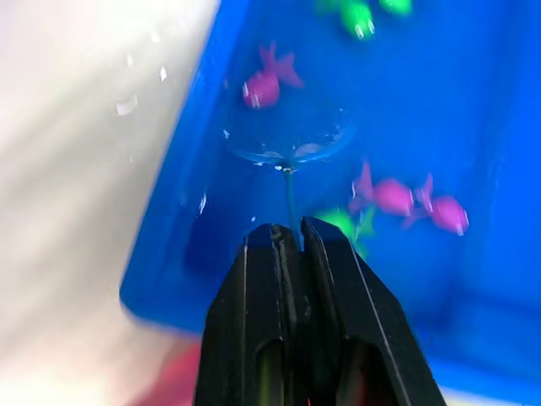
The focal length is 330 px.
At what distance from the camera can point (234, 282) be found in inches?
2.57

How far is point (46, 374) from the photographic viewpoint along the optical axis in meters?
0.173

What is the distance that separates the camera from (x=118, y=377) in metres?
0.175

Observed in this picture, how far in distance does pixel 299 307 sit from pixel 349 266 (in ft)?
0.044

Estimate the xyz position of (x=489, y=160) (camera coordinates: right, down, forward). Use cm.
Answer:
(12.3, -2.2, 18.3)

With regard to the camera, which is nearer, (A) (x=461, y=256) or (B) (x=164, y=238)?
(B) (x=164, y=238)

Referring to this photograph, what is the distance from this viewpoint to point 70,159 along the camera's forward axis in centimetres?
18.9

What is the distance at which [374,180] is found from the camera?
17.6 centimetres

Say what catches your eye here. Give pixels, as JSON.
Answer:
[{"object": "net", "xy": [287, 139]}]

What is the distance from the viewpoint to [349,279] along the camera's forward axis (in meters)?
0.064

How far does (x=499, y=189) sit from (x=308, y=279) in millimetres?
160

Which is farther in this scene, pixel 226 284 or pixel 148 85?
pixel 148 85

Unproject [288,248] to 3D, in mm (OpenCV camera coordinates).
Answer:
(4, 11, 76)

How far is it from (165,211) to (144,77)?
0.376 feet

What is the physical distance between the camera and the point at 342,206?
17.1 centimetres

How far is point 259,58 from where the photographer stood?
0.185 metres

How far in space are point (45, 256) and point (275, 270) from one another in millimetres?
168

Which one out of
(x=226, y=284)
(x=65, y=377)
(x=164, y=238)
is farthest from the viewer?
(x=65, y=377)
